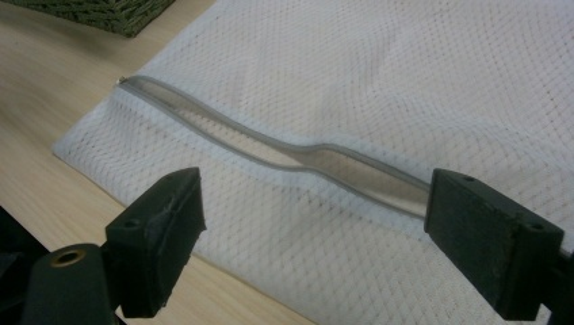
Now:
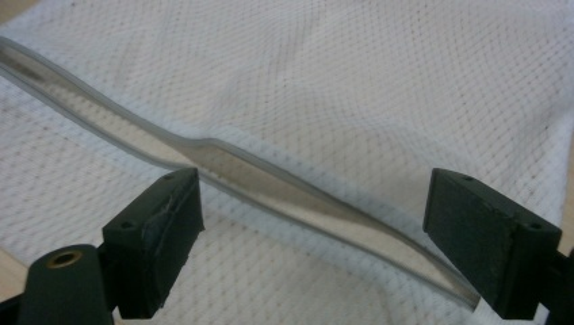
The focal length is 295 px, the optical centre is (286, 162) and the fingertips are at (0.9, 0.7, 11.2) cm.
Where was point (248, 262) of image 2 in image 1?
[367, 246]
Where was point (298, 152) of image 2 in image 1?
[404, 151]
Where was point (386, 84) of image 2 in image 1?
[468, 88]
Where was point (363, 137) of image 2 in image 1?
[460, 135]
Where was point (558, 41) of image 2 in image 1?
out of view
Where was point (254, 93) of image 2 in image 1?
[351, 105]
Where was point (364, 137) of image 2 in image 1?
[461, 135]
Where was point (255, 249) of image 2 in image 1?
[371, 236]
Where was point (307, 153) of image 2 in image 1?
[412, 151]
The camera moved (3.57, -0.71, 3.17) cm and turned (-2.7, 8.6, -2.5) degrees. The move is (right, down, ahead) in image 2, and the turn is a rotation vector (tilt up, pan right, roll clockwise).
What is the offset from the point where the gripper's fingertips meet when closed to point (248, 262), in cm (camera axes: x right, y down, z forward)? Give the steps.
Match in image 1: (367, 246)
Lens distortion: small
With the camera's turn undone = (367, 246) rotated by (2.7, -8.6, 2.5) degrees = (317, 231)
Parallax in x = 317 − 248 = 69 px
Pixels from centre = 317 − 286 = 31 px
Depth = (focal length × move right − pixels from centre × move ahead) ÷ parallax = (295 × 3.57 − 31 × 3.17) ÷ 69 = (1053.15 − 98.27) ÷ 69 = 954.88 ÷ 69 = 13.8 cm
Right of the camera = (x − centre x) × depth ÷ focal length = (248 − 286) × 13.8 ÷ 295 = -1.8 cm
Down from the camera = (y − centre y) × depth ÷ focal length = (262 − 162) × 13.8 ÷ 295 = 4.7 cm
Offset = (right, down, depth) − fingertips = (-1.8, 4.7, 13.8) − (0.9, 0.7, 11.2) = (-2.7, 4.0, 2.6) cm
Would closing now pinch that exact spot? no
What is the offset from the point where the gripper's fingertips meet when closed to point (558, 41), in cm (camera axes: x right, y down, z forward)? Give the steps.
Match in image 1: out of view, so can't triangulate
Estimated depth ≈ 21.9 cm
Right of the camera = (x − centre x) × depth ÷ focal length = (558 − 286) × 21.9 ÷ 295 = 20.2 cm
Down from the camera = (y − centre y) × depth ÷ focal length = (41 − 162) × 21.9 ÷ 295 = -9.0 cm
Offset = (right, down, depth) − fingertips = (20.2, -9.0, 21.9) − (0.9, 0.7, 11.2) = (19.3, -9.7, 10.7) cm
Would closing now pinch that exact spot? no
